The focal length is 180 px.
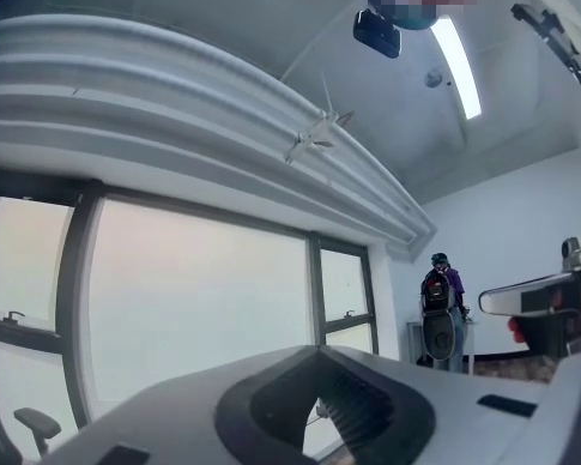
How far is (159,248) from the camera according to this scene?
104.4cm

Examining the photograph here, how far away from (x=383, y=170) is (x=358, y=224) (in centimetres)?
70.2

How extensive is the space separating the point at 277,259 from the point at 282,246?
5.41 inches

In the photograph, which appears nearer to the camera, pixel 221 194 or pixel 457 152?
pixel 221 194

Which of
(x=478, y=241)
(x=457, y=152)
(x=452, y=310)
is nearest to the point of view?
(x=452, y=310)

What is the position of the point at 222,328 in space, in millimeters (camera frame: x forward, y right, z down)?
(1090, -475, 634)

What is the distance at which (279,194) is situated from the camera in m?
1.326

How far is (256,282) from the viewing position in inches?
53.62

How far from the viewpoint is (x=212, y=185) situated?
3.510 ft

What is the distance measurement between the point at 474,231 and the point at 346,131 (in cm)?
242.7

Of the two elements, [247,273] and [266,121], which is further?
[247,273]

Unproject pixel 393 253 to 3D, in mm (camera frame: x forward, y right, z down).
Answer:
(2337, 1484, 282)

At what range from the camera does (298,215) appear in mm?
1483

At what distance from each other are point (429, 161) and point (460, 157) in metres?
0.582

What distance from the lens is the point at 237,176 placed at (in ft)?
3.799

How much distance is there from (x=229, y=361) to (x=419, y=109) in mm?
3498

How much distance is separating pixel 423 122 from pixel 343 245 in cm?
223.8

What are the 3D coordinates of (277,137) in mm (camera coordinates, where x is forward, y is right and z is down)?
(1014, -85, -556)

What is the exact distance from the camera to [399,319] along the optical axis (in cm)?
190.3

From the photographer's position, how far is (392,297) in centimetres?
188.3

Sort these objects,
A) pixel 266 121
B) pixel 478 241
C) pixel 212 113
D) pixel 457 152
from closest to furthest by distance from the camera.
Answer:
pixel 212 113 < pixel 266 121 < pixel 478 241 < pixel 457 152

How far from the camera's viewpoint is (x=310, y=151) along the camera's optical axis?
1.146 meters

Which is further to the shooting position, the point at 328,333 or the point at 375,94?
the point at 375,94
